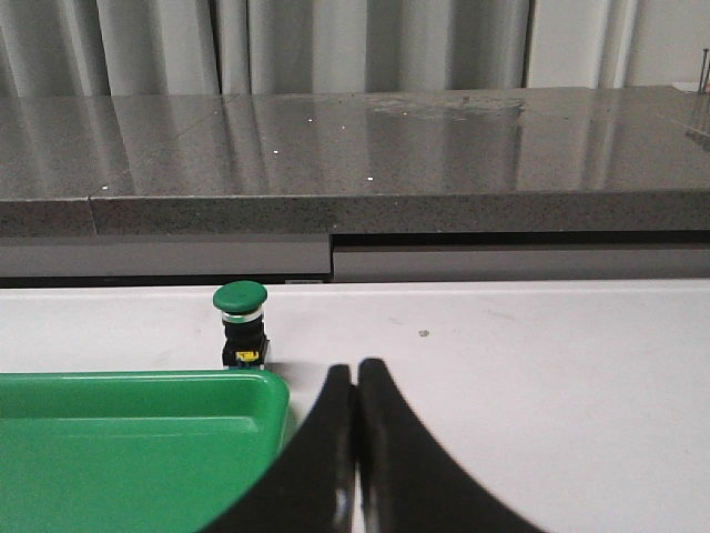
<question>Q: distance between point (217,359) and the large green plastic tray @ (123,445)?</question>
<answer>104mm</answer>
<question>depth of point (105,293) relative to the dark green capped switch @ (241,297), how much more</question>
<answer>172mm</answer>
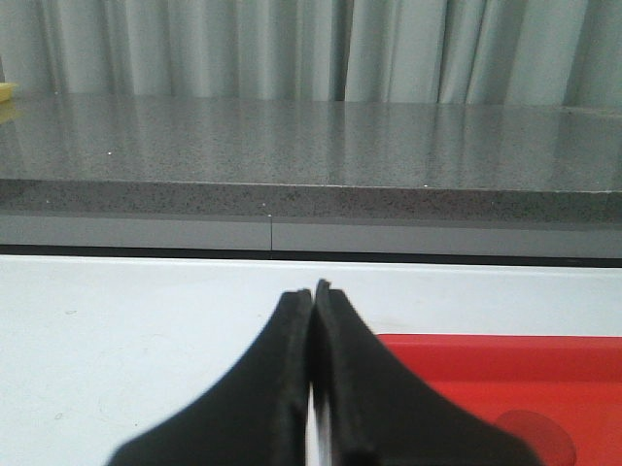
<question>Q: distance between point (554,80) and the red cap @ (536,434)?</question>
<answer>1024mm</answer>
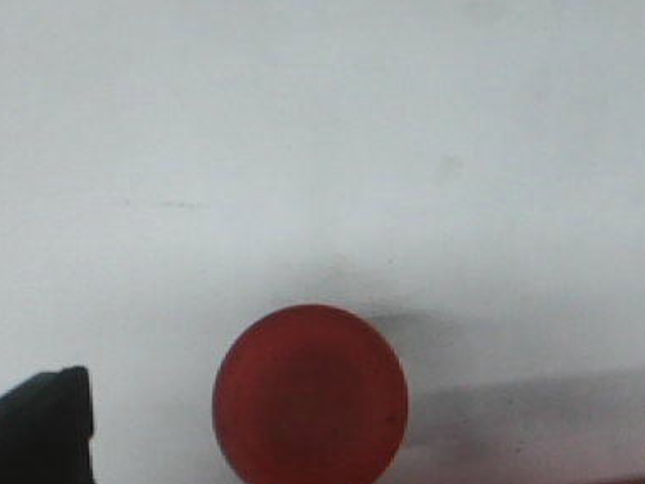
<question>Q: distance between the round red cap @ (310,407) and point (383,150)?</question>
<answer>108mm</answer>
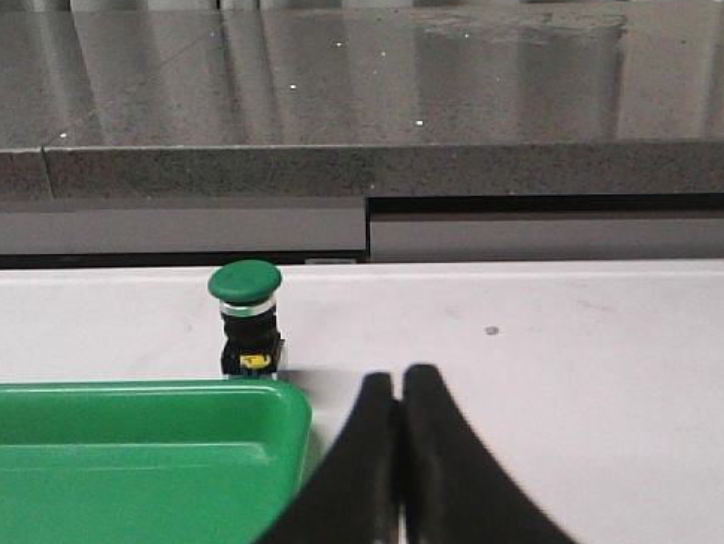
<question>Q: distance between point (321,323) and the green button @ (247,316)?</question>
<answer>113mm</answer>
